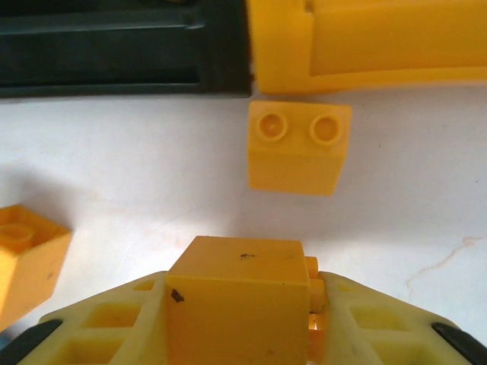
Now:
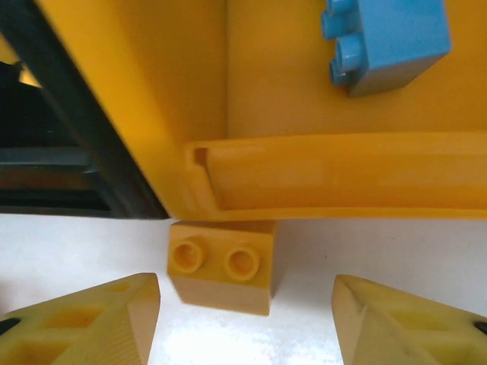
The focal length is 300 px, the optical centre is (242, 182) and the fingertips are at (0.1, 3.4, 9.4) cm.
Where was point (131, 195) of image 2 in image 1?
[227, 59]
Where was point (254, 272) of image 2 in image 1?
[339, 136]
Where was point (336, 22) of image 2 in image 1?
out of view
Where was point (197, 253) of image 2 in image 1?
[283, 122]
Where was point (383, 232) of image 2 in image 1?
[435, 119]
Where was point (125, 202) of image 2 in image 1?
[217, 70]
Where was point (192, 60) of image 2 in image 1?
out of view
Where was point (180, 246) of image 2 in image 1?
[266, 116]
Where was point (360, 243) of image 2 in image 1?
[411, 133]
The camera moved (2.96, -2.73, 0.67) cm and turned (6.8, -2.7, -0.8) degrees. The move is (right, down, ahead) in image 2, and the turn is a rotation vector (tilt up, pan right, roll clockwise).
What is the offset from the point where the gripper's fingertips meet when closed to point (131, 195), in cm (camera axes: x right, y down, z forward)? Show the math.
Same point in image 1: (227, 59)
Lens distortion: small
With the camera's turn undone = (227, 59) rotated by (-6.8, 2.7, 0.8) degrees = (243, 99)
Disparity in x = 243 - 131 = 112 px
Pixels from centre = 243 - 242 = 1 px
Depth = (focal length * move right - pixels from centre * move ahead) / disparity = (300 * 2.96 - 1 * 0.67) / 112 = (888 - 0.67) / 112 = 887.33 / 112 = 7.9 cm
Right of the camera = (x - centre x) * depth / focal length = (131 - 242) * 7.9 / 300 = -2.9 cm
Down from the camera = (y - centre y) * depth / focal length = (195 - 182) * 7.9 / 300 = 0.3 cm
From the fingertips = (right, down, depth) - fingertips = (-2.9, 0.3, 7.9) - (0.1, 3.4, 9.4) = (-3.0, -3.1, -1.5) cm
If I closed now, would that point be between the fingertips? no
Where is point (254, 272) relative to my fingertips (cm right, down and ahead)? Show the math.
Same point in image 1: (339, 136)
Lens distortion: small
With the camera's turn undone = (339, 136) rotated by (-6.8, 2.7, 0.8) degrees = (354, 173)
Disparity in x = 354 - 254 = 100 px
Pixels from centre = 354 - 242 = 112 px
Depth = (focal length * move right - pixels from centre * move ahead) / disparity = (300 * 2.96 - 112 * 0.67) / 100 = (888 - 75.04) / 100 = 812.96 / 100 = 8.1 cm
Right of the camera = (x - centre x) * depth / focal length = (254 - 242) * 8.1 / 300 = 0.3 cm
Down from the camera = (y - centre y) * depth / focal length = (272 - 182) * 8.1 / 300 = 2.4 cm
From the fingertips = (right, down, depth) - fingertips = (0.3, 2.4, 8.1) - (0.1, 3.4, 9.4) = (0.2, -1.0, -1.3) cm
If I closed now, would that point be between the fingertips? maybe
